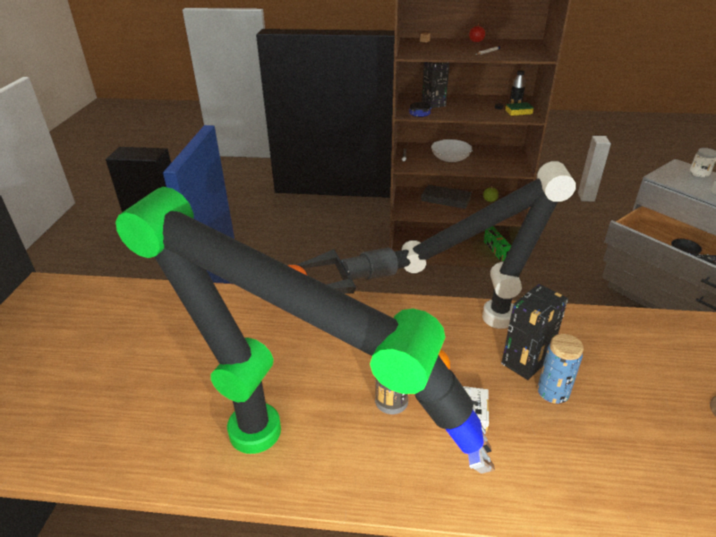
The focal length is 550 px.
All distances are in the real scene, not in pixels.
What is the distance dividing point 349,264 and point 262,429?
0.436m

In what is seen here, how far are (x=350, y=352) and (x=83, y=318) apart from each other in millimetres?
659

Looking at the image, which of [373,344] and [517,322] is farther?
[517,322]

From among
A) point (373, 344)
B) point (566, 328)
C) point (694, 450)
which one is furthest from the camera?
point (566, 328)

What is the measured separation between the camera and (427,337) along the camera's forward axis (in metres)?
0.687

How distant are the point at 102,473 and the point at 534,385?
85.1 centimetres

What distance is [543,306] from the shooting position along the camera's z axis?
1076 mm

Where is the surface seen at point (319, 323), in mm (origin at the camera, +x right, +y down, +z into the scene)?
(-51, 73, 721)

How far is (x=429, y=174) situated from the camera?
7.584 feet

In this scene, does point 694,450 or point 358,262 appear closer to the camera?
point 694,450

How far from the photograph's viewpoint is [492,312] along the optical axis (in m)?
1.270

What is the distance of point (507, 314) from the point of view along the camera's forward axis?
126.4 cm

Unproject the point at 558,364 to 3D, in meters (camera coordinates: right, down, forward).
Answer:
(0.380, 0.182, 1.034)

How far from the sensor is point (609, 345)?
1.227m

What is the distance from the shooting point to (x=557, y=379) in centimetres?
105.5

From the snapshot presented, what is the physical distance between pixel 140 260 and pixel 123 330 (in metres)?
1.454

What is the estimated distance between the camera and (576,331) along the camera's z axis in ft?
4.153

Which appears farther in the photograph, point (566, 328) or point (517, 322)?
point (566, 328)

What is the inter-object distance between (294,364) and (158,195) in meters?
0.525

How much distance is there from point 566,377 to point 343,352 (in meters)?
0.467

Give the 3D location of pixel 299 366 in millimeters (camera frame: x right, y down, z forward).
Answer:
(-127, 213, 1190)

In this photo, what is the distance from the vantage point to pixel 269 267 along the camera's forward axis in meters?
0.744

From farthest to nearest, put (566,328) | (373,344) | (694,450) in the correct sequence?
1. (566,328)
2. (694,450)
3. (373,344)
